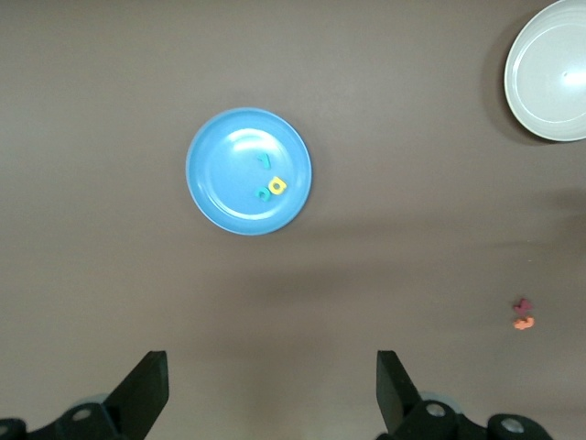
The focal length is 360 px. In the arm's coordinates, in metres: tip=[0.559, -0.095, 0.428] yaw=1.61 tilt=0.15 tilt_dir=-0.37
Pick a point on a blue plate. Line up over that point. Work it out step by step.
Blue plate: at (249, 164)
Going straight down, the gripper lands at: (304, 205)
Error right in the image ≈ -0.089 m
Error up in the image ≈ 0.066 m
Image right, in the arm's axes = (cos(yaw), sin(yaw)) = (cos(1.61), sin(1.61)) = (-0.039, 0.999)
Image up, in the arm's axes = (-sin(yaw), cos(yaw)) = (-0.999, -0.039)
Move = error right × image right + error up × image up = -0.089 × (-0.039, 0.999) + 0.066 × (-0.999, -0.039) = (-0.062, -0.091) m
Goal = tip + move = (0.559, -0.095) + (-0.062, -0.091) = (0.497, -0.186) m
Length of the move = √((-0.062)² + (-0.091)²) = 0.110 m
Lined up to begin with (within 0.02 m)? 0.110 ≥ 0.02, so no
